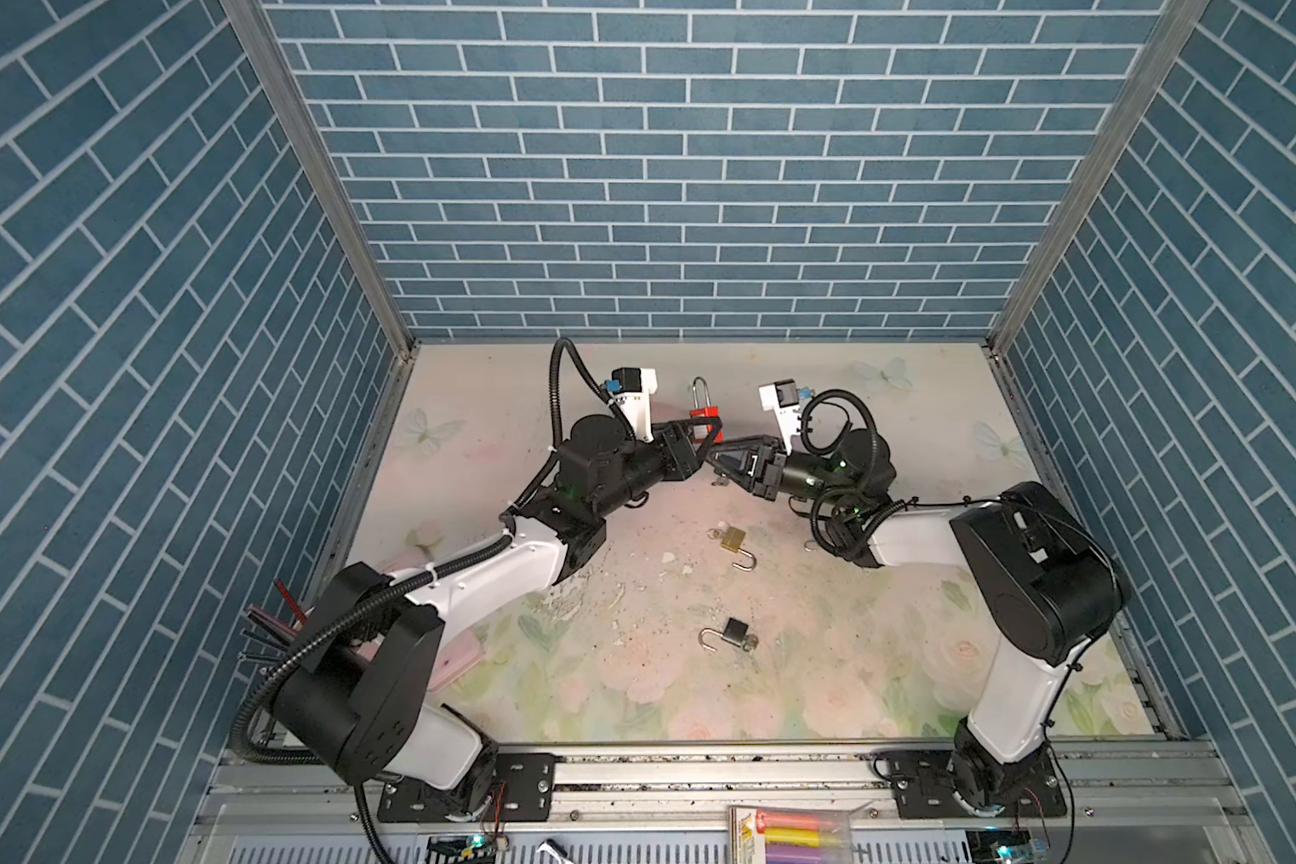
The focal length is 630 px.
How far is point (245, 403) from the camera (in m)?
0.814
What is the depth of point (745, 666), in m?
0.850
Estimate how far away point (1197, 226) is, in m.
0.804
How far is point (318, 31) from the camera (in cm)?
83.7
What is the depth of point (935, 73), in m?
0.877
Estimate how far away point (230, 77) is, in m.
0.795
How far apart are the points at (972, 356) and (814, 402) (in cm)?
62.5
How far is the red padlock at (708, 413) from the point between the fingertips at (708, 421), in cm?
2.5
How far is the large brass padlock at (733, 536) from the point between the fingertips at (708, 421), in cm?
23.6
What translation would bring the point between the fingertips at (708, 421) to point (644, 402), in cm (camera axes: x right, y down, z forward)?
-7.9, -2.6, -7.0
